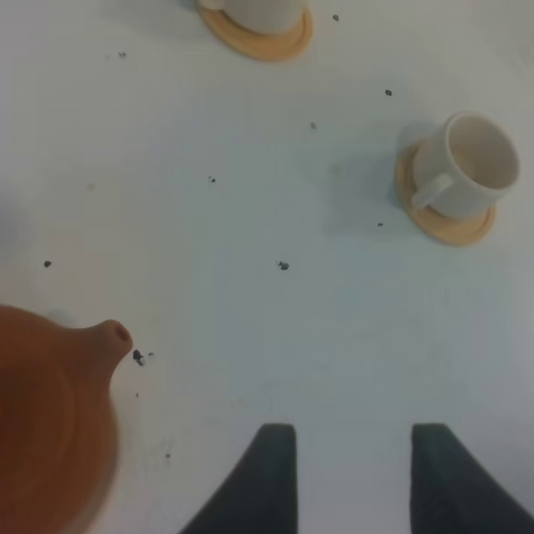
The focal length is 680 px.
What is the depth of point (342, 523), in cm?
32.4
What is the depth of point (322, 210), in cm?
37.9
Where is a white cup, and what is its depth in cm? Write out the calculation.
Pixel: (446, 174)
Edge pixels: (424, 207), (503, 131)
Size in pixels = √((503 - 424)² + (207 - 131)²) = 110 px
Physical size ≈ 6.3 cm
Depth = focal length × physical size / size in pixels = 680 × 6.3 / 110 = 38.9 cm
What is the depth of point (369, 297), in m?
0.372
